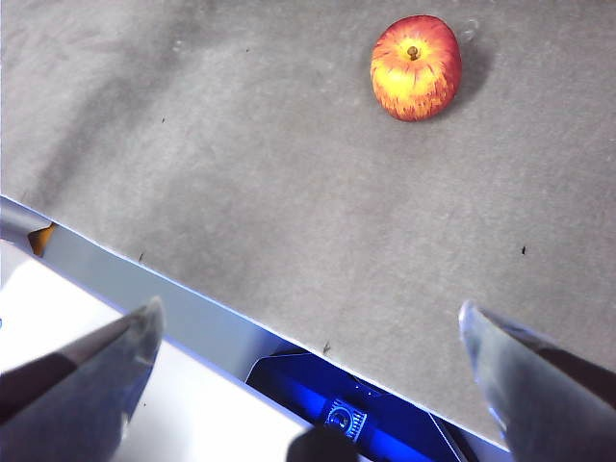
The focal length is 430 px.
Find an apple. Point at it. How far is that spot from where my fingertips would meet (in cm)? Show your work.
Where the fingertips would meet: pixel (315, 313), depth ≈ 13.4 cm
Apple: pixel (416, 65), depth ≈ 31.5 cm
Forward = object depth - fingertip depth = 31.5 - 13.4 = 18.1 cm
Right of the fingertips ≈ 7.3 cm
Down from the fingertips ≈ -14.4 cm
Total distance = sqrt(forward^2 + right^2 + down^2) = sqrt(18.1^2 + 7.3^2 + (-14.4)^2) = 24.3 cm
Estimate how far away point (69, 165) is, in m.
0.52
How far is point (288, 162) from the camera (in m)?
0.41
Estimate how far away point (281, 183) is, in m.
0.40
